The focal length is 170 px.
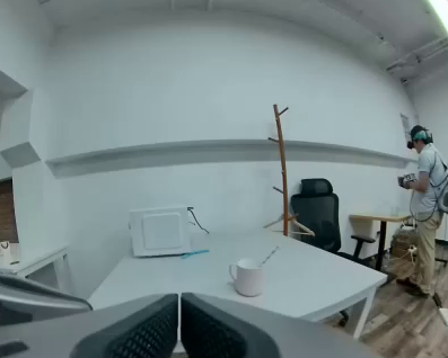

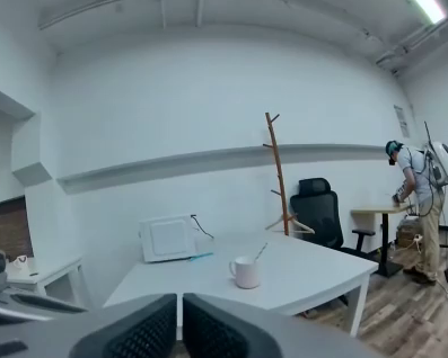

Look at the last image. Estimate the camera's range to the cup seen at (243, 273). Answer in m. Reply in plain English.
About 0.508 meters from the camera.
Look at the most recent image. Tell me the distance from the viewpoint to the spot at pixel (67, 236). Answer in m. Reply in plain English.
Depth: 1.041 meters.
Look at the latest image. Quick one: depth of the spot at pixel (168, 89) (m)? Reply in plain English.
Roughly 1.434 meters from the viewpoint.
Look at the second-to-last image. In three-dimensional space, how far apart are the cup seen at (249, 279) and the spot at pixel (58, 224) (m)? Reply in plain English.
Close to 1.567 meters.
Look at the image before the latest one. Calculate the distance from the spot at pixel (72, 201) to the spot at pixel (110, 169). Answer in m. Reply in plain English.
Estimated: 0.455 meters.
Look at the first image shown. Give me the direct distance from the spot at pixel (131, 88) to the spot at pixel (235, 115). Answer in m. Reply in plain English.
They're about 0.868 meters apart.
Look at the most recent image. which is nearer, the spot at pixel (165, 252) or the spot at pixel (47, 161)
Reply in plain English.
That would be the spot at pixel (165, 252).
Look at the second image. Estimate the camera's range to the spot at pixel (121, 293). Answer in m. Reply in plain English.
About 0.452 meters from the camera.
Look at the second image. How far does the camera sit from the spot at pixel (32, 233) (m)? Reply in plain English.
Looks like 0.870 meters.
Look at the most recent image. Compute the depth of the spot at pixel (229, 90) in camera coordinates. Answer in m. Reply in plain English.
Maybe 1.574 meters.
